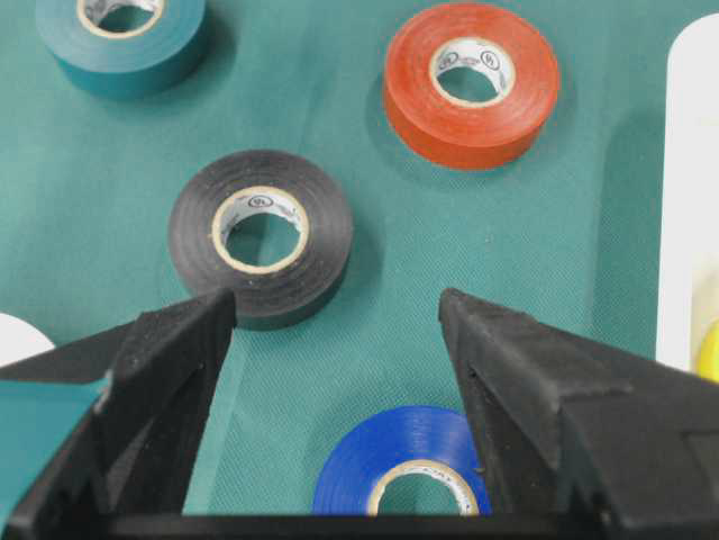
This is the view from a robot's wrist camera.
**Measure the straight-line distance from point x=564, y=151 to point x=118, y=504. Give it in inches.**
The distance is about 10.0 in.

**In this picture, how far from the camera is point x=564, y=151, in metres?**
Approximately 0.315 m.

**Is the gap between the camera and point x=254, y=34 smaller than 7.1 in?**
No.

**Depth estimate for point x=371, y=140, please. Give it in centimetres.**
Point x=371, y=140 sits about 31.4 cm away.

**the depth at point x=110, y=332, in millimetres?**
Point x=110, y=332 sits about 117 mm away.

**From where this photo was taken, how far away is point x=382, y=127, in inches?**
Approximately 12.5 in.

